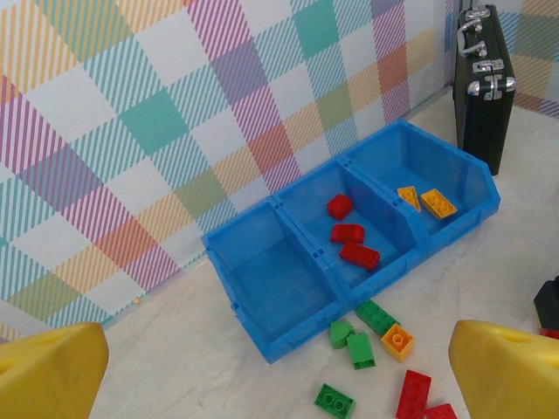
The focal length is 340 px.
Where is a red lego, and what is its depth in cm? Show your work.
Location: (412, 406)
Edges: (401, 393), (426, 399)
Apparent size = √((426 − 401)² + (399 − 393)²) = 26 px
Real size ≈ 3.2 cm
Depth = focal length × real size ÷ apparent size = 340 × 3.2 ÷ 26 = 41.8 cm
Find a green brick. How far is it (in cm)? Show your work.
Location: (360, 348)
Edges: (356, 335), (364, 367)
Apparent size = √((364 − 356)² + (367 − 335)²) = 33 px
Real size ≈ 4.6 cm
Depth = focal length × real size ÷ apparent size = 340 × 4.6 ÷ 33 = 47.4 cm
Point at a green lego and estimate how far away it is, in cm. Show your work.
Location: (376, 318)
Edges: (362, 305), (388, 329)
Apparent size = √((388 − 362)² + (329 − 305)²) = 35 px
Real size ≈ 5.3 cm
Depth = focal length × real size ÷ apparent size = 340 × 5.3 ÷ 35 = 51.5 cm
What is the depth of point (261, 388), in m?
0.531
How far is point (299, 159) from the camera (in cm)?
78.9
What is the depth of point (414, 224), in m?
0.525
